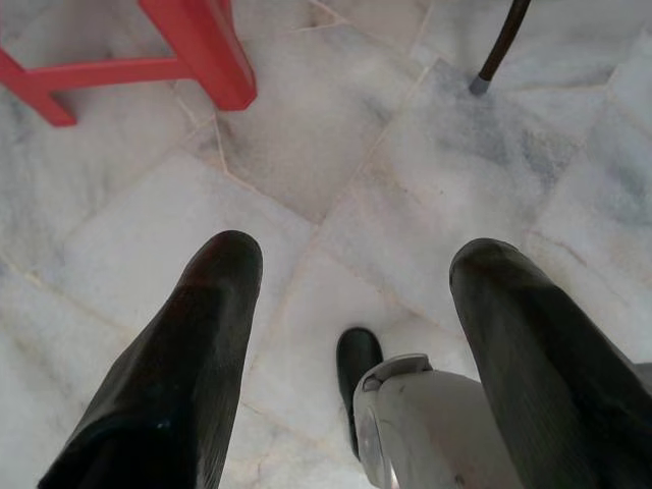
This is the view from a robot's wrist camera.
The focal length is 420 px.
| measured distance the point at column 129, row 52 to the thin black stand leg at pixel column 499, row 45 | 563 millimetres |
| estimated depth of the thin black stand leg at pixel column 499, row 45 | 570 millimetres |
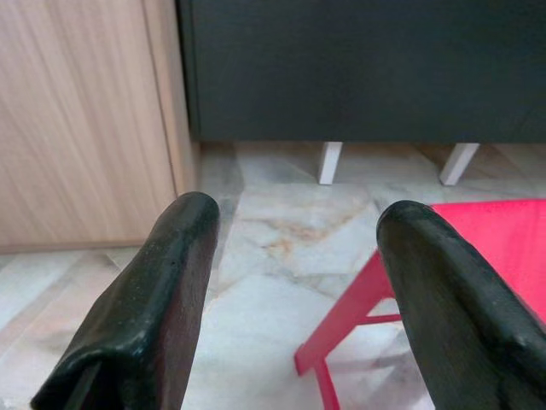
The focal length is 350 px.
| measured distance the point at column 182, row 143 to the floor at pixel column 257, row 255 | 326 millimetres |
| estimated depth of the point at column 493, row 238 | 307 millimetres |
